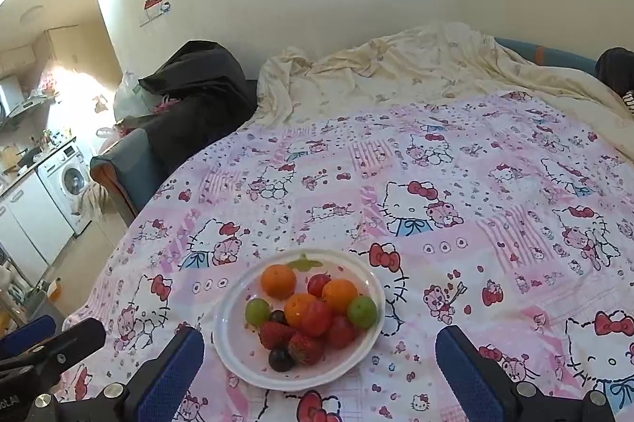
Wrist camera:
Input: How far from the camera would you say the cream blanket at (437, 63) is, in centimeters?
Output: 107.0 cm.
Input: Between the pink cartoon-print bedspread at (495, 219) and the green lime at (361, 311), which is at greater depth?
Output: The pink cartoon-print bedspread.
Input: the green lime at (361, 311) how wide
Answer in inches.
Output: 1.3 in.
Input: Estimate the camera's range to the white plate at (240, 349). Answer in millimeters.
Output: 307 mm.
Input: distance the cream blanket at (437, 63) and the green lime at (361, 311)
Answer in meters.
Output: 1.302 m.
